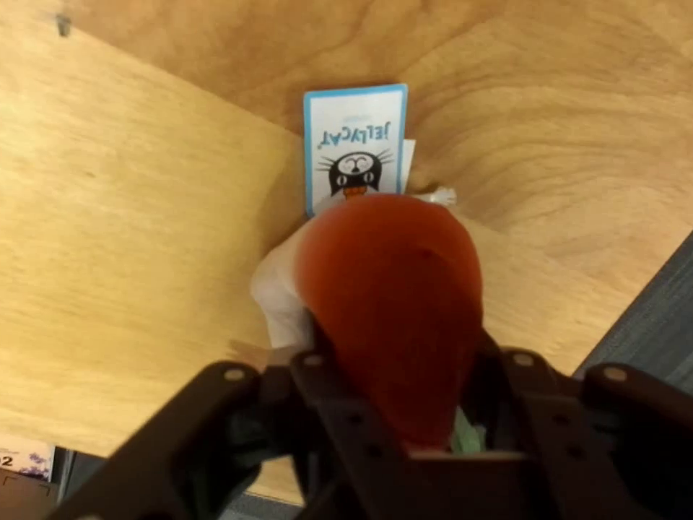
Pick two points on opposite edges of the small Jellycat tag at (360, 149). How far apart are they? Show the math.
True span: about 3.2 cm
Opposite edges: (304, 152), (404, 148)
Span in pixels = sqrt((404 - 304)^2 + (152 - 148)^2) = 100 px
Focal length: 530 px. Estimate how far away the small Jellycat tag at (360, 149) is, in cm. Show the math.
Distance = focal length * true span / span in pixels = 530 * 3.2 / 100 = 17.0 cm
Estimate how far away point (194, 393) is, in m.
0.112
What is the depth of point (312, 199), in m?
0.173
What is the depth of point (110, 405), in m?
0.204
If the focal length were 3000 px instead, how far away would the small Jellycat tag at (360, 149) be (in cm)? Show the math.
Distance = focal length * true span / span in pixels = 3000 * 3.2 / 100 = 96.0 cm
